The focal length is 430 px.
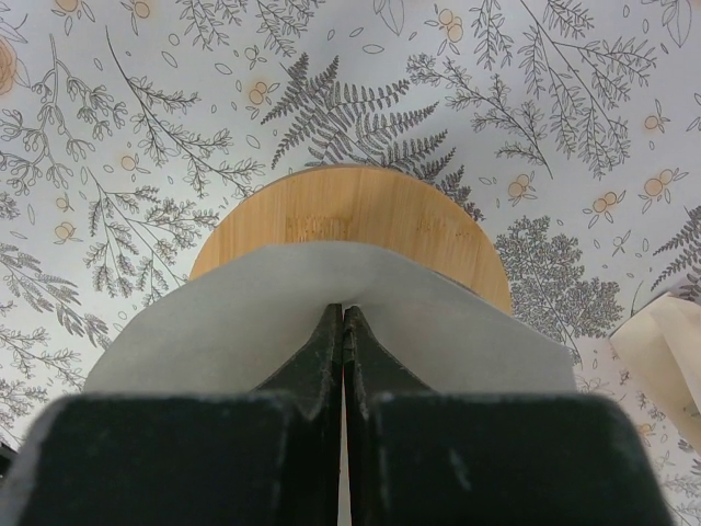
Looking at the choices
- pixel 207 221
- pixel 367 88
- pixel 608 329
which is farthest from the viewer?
pixel 608 329

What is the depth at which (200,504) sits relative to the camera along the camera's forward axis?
0.095 ft

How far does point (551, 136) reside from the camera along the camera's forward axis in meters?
0.275

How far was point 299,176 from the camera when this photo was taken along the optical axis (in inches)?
5.34

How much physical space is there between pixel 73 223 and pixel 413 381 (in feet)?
0.944

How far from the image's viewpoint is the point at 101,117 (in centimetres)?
26.5

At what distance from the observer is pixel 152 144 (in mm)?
271

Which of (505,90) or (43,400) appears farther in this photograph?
(43,400)

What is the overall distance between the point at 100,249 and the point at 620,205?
0.358 m

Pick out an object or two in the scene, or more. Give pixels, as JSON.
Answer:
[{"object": "white coffee filter", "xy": [263, 312]}]

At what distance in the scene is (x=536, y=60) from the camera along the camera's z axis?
25.9 centimetres

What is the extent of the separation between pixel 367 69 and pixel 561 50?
0.388 feet

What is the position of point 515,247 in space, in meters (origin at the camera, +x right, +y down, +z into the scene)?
(0.117, -0.012, 0.300)

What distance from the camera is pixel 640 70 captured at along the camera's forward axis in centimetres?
26.3

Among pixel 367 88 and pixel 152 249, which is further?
pixel 152 249

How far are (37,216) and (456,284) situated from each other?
0.937 feet

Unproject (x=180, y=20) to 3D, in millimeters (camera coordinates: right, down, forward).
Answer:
(-98, -142, 248)

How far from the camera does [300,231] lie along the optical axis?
0.458 ft
